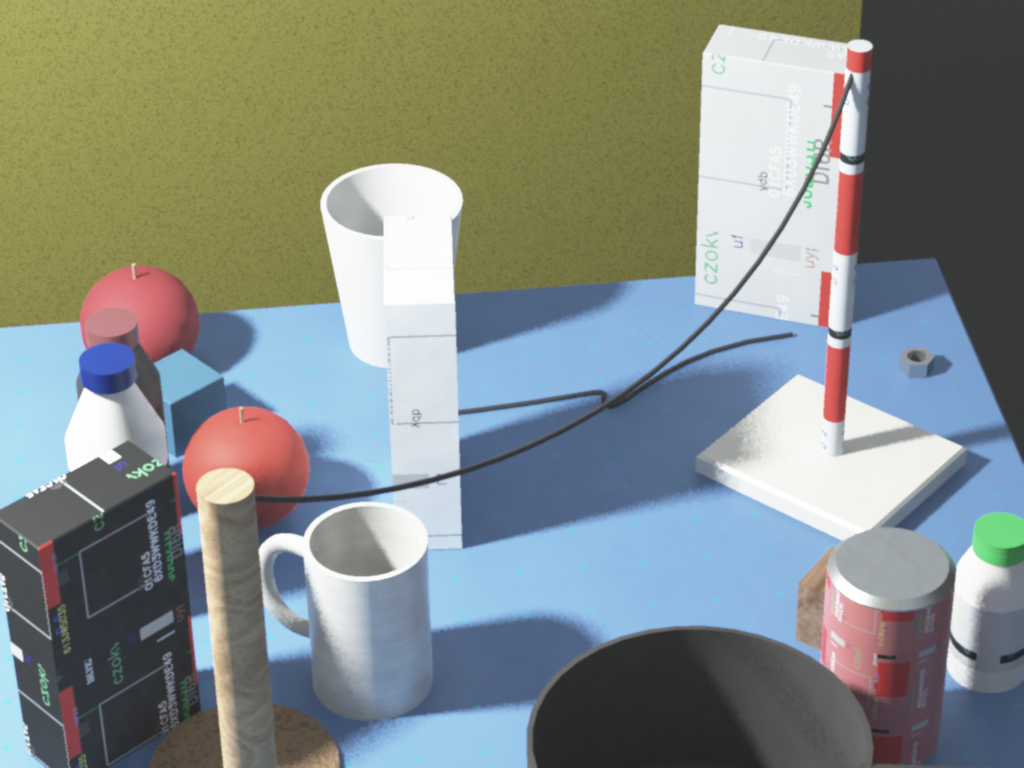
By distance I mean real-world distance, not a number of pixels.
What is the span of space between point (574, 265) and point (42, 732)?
83.2 cm

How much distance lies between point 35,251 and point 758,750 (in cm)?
88.1

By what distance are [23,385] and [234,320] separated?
0.147 m

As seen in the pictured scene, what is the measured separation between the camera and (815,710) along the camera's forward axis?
1.436 m

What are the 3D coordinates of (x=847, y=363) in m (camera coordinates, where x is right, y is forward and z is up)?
(0.197, 1.655, 0.012)

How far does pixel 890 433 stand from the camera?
1711 millimetres

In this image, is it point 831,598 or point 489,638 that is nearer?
point 831,598

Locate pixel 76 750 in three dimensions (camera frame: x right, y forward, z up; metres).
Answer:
(-0.229, 1.478, -0.193)

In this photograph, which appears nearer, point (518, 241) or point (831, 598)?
point (831, 598)

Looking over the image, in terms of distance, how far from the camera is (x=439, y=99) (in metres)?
2.110

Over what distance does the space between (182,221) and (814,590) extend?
765mm

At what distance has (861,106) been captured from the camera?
1550 millimetres

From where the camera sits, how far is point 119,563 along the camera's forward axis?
1.440 m

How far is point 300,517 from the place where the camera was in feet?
5.497

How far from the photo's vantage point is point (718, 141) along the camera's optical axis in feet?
5.821

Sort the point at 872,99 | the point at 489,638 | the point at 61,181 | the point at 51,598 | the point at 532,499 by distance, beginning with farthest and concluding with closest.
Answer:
1. the point at 872,99
2. the point at 61,181
3. the point at 532,499
4. the point at 489,638
5. the point at 51,598

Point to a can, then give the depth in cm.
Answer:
[891, 635], 143.0 cm

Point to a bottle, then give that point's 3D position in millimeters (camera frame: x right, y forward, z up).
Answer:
(990, 608), at (257, 1509, -120)

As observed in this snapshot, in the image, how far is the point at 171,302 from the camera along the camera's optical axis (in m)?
1.755
